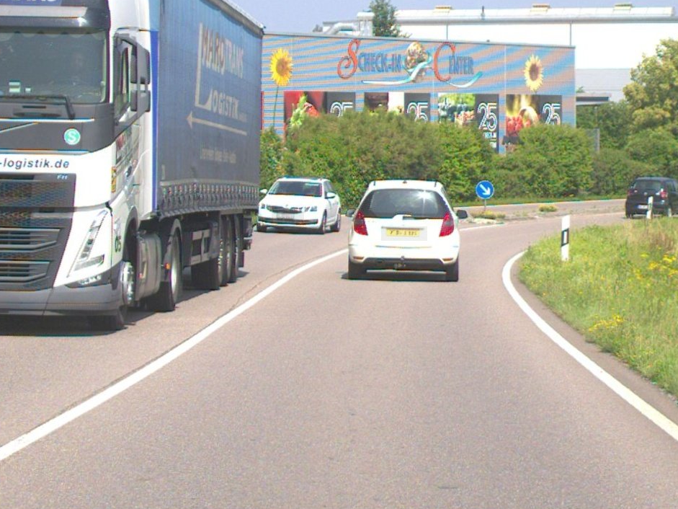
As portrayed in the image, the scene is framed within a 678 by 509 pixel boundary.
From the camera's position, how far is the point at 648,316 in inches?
987

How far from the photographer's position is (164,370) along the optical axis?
64.0ft

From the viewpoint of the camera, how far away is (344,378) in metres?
19.0

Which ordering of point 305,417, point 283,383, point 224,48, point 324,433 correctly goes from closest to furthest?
1. point 324,433
2. point 305,417
3. point 283,383
4. point 224,48

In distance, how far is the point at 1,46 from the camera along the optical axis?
24123mm

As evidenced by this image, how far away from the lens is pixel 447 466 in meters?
13.4

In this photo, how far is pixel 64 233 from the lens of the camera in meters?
24.0

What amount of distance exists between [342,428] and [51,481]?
3195mm

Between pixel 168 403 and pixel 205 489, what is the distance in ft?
15.3

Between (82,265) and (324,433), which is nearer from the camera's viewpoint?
(324,433)

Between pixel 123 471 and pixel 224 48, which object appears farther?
pixel 224 48

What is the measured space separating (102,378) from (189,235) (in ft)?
31.9

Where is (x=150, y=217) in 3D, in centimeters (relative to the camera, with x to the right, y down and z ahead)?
(-187, -36, 2453)

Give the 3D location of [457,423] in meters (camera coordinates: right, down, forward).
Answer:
(0.74, 1.06, 15.58)

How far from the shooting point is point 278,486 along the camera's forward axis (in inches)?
487

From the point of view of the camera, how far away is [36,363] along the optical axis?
20.5 metres

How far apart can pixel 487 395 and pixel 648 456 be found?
3.99 m

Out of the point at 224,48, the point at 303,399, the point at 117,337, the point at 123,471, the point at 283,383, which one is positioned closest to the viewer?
the point at 123,471

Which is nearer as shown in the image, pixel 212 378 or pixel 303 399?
pixel 303 399

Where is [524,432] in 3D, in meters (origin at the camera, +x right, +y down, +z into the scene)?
(1.14, 1.08, 15.15)

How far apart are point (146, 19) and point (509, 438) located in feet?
35.2

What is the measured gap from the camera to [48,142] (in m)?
24.0

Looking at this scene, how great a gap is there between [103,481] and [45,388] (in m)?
5.80
